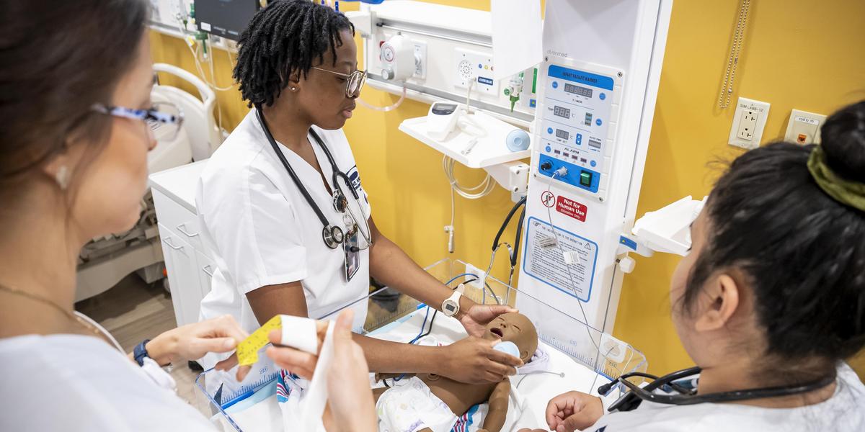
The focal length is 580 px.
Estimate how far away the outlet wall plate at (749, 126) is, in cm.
148.4
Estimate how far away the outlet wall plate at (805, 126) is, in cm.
140.2
